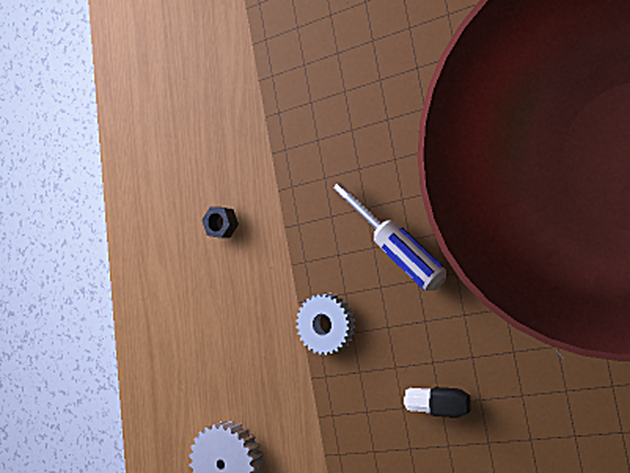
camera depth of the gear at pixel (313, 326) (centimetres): 46.2
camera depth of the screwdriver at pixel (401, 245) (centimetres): 42.2
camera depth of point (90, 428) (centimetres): 166.0
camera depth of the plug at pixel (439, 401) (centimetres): 41.7
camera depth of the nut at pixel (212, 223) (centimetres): 50.2
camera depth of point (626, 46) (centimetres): 37.0
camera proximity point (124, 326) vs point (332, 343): point (332, 343)
